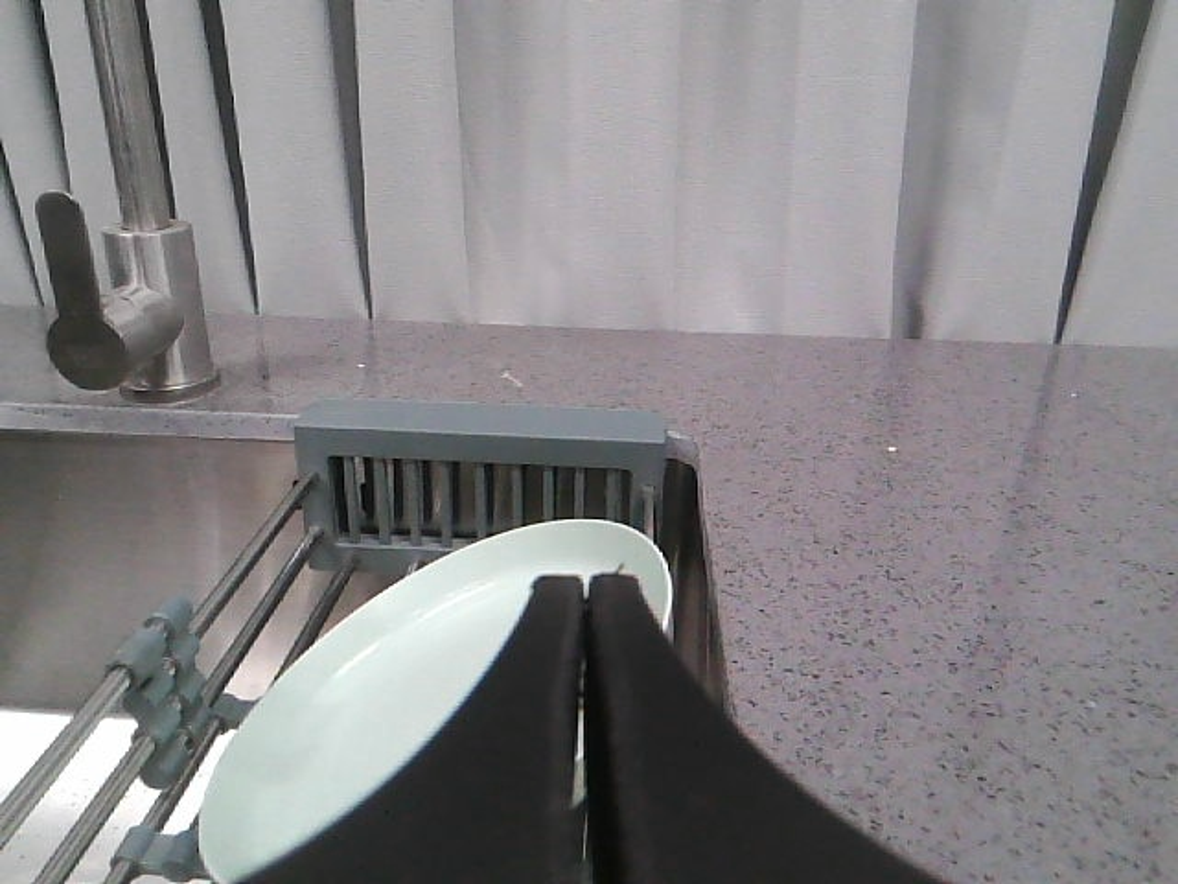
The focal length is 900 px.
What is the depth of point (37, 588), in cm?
54.5
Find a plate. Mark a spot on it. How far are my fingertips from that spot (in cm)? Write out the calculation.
Where the fingertips would meet: pixel (589, 639), depth ~ 12.0 cm
Plate: pixel (365, 698), depth ~ 36.2 cm
Ahead = object depth - fingertip depth = 36.2 - 12.0 = 24.2 cm
Right of the fingertips ~ -8.9 cm
Down from the fingertips ~ 8.4 cm
Distance = sqrt(ahead**2 + right**2 + down**2) = sqrt(24.2**2 + (-8.9)**2 + 8.4**2) = 27.1 cm
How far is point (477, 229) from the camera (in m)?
0.613
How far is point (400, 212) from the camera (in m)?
0.600
